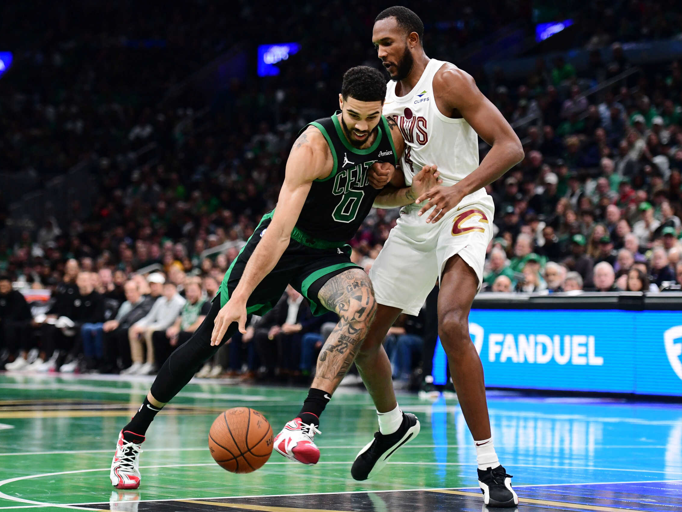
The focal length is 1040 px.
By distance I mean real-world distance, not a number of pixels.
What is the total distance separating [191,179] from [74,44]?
888 cm

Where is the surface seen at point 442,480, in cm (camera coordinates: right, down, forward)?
(55, 120, 558)

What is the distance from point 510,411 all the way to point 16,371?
9879mm

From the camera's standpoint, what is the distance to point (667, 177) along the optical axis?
594 inches

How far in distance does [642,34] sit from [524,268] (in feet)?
31.6

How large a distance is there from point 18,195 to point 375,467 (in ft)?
79.8

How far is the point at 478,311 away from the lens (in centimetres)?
1199

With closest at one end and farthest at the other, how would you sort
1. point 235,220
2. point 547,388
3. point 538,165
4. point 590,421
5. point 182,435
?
1. point 182,435
2. point 590,421
3. point 547,388
4. point 538,165
5. point 235,220

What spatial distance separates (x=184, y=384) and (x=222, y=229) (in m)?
14.9

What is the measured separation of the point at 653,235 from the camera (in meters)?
13.3

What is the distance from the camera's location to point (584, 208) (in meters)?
14.5

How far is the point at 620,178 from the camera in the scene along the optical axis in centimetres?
1583

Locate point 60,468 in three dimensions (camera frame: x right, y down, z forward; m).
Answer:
(-1.60, 1.21, 5.90)

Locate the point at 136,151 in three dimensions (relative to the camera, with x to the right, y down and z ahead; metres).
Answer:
(-5.49, -2.79, 27.85)

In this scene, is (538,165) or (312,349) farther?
(538,165)

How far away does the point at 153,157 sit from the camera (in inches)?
1094

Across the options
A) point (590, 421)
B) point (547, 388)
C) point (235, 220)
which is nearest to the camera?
point (590, 421)

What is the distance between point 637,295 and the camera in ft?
35.6

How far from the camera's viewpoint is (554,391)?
1147 cm

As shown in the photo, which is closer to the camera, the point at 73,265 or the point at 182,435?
the point at 182,435

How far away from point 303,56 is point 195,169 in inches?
164

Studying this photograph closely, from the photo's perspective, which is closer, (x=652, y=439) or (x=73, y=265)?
(x=652, y=439)

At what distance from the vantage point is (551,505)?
15.4 feet
